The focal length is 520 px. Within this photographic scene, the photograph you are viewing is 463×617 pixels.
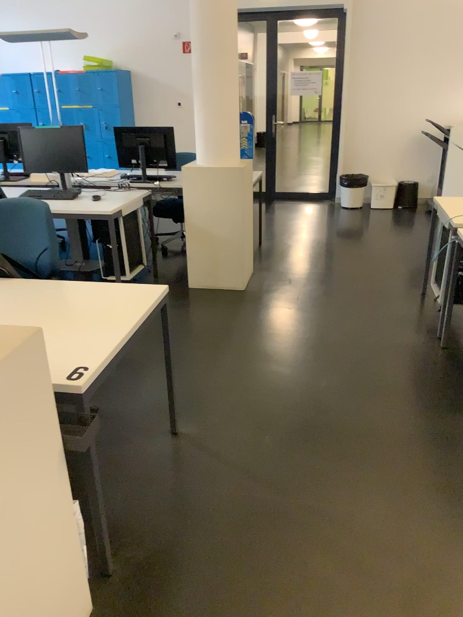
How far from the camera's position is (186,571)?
66.7 inches

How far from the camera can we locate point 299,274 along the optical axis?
14.3ft

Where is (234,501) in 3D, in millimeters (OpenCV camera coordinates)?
(13, 764, 1973)

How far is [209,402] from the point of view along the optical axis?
2.62 m

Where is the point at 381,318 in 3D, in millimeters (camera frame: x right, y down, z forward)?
(1022, 111, 3498)

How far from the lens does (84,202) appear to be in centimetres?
380

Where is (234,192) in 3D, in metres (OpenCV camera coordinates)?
(0.03, -0.81, 3.83)

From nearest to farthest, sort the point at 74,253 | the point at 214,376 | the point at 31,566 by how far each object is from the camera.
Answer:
1. the point at 31,566
2. the point at 214,376
3. the point at 74,253

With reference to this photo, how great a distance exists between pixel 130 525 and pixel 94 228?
10.2ft

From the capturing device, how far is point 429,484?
203cm

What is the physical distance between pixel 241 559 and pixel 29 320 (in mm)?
1097

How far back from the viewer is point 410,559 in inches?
67.5

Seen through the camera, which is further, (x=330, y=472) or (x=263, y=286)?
(x=263, y=286)

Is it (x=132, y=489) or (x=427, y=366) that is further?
(x=427, y=366)

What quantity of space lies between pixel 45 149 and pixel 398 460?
11.4ft

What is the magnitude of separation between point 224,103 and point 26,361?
3.03 m

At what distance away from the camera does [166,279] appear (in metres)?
4.36

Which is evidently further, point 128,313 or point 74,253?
point 74,253

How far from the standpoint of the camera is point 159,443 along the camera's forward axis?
2.31m

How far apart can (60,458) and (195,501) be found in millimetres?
794

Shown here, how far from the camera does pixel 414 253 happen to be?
485cm

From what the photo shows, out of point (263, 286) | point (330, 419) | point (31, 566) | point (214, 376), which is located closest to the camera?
point (31, 566)

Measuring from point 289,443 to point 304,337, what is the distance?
3.53ft
